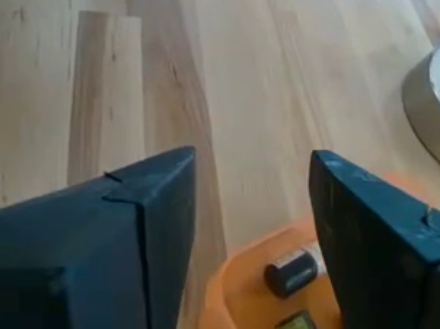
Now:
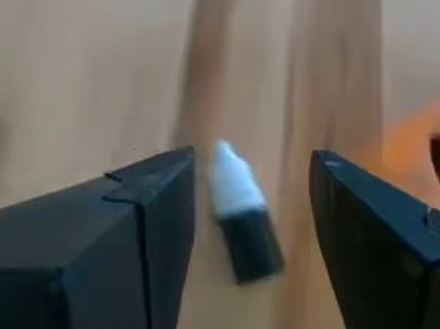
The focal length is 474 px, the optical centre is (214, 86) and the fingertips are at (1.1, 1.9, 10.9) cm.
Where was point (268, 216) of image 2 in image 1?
out of view
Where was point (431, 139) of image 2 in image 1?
[264, 268]
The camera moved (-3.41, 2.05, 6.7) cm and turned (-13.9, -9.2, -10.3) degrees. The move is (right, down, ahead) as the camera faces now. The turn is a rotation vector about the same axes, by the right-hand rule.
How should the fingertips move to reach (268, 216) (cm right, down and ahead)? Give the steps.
In image 1: out of view, so can't triangulate
Estimated depth ≈ 17.0 cm
Right of the camera = (x - centre x) · depth / focal length = (268 - 214) · 17.0 / 474 = 1.9 cm
Down from the camera = (y - centre y) · depth / focal length = (216 - 86) · 17.0 / 474 = 4.7 cm
Offset = (right, down, depth) - fingertips = (1.9, 4.7, 17.0) - (1.1, 1.9, 10.9) = (0.8, 2.8, 6.1) cm
Between the fingers? no
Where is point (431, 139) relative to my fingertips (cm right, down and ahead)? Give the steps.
In image 1: (264, 268)
Lens distortion: small
Corrected for the turn = (264, 268) rotated by (13.9, 9.2, 10.3) degrees = (315, 161)
Shift in x = 315 - 431 = -116 px
Pixels from centre = 315 - 214 = 101 px
Depth = (focal length · move right - pixels from centre · move ahead) / shift = (474 · (-3.41) - 101 · 6.7) / (-116) = (-1616.34 - 676.7) / (-116) = -2293.04 / (-116) = 19.8 cm
Right of the camera = (x - centre x) · depth / focal length = (431 - 214) · 19.8 / 474 = 9.1 cm
Down from the camera = (y - centre y) · depth / focal length = (139 - 86) · 19.8 / 474 = 2.2 cm
Offset = (right, down, depth) - fingertips = (9.1, 2.2, 19.8) - (1.1, 1.9, 10.9) = (8.0, 0.3, 8.9) cm
Between the fingers? no
